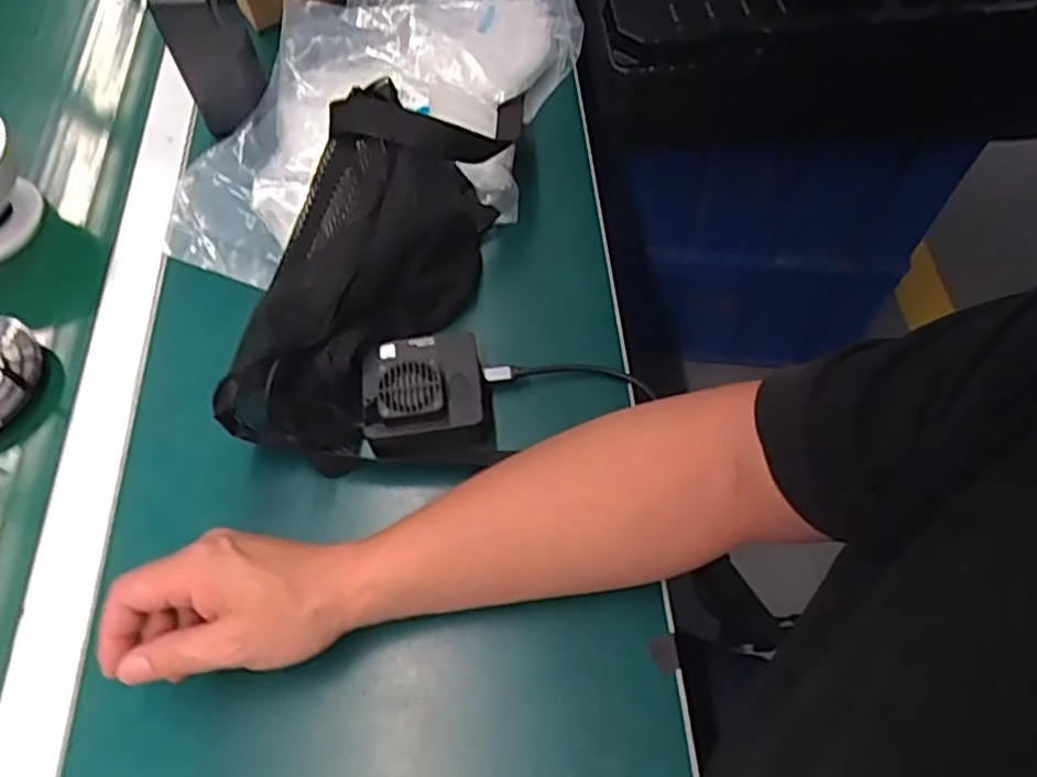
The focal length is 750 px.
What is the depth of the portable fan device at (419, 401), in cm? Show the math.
Edge pixels: (362, 401), (490, 401)
True size ≈ 8.4 cm
Size in the image = 490 - 362 = 128 px
Distance = focal length · true size / size in the image = 750 · 8.4 / 128 = 49.2 cm
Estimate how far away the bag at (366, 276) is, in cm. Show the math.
Edge pixels: (381, 77), (381, 458)
True size ≈ 26.4 cm
Size in the image = 458 - 77 = 381 px
Distance = focal length · true size / size in the image = 750 · 26.4 / 381 = 52.0 cm
